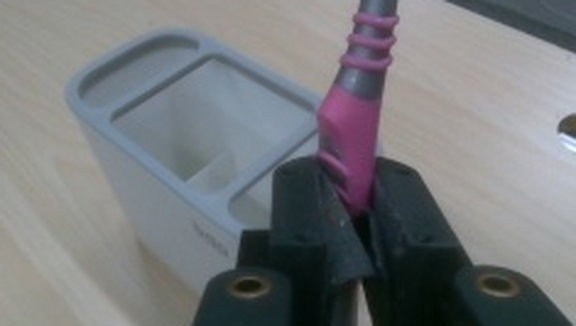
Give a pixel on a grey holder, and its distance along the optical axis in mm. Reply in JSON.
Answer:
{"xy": [182, 148], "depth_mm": 292}

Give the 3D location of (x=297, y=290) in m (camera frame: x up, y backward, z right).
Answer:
(-0.018, -0.076, 0.001)

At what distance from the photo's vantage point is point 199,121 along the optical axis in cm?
29.4

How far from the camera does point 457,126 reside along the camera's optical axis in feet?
1.27

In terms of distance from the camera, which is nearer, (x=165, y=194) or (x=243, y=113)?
(x=165, y=194)

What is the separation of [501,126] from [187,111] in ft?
0.77

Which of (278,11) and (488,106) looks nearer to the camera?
(488,106)

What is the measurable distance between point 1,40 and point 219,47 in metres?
0.32

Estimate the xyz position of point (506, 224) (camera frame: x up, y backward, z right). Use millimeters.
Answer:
(-38, -329, 135)

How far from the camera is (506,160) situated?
0.36 metres

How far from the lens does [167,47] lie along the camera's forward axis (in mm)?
284

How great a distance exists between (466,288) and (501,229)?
28.0 centimetres

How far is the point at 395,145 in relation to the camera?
14.83 inches

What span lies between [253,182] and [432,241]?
13.4 centimetres

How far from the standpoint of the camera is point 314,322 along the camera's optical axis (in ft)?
0.25

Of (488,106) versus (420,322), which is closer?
(420,322)

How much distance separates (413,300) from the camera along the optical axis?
0.248 feet

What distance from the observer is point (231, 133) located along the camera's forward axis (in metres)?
0.31
